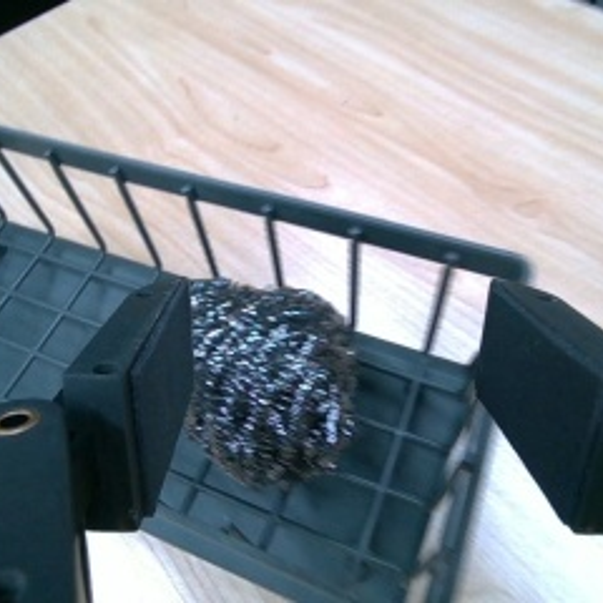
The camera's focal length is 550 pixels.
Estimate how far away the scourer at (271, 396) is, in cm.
14.6
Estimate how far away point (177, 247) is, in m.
0.284
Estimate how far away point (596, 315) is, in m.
0.239
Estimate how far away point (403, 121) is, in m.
0.319
